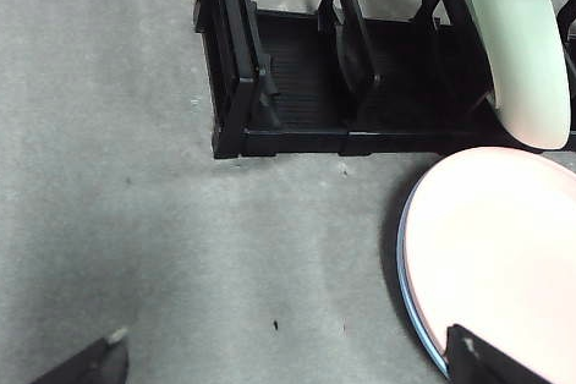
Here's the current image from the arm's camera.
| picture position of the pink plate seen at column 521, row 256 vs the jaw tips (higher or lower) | higher |
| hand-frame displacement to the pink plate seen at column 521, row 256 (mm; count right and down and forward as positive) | (164, 97, 253) |
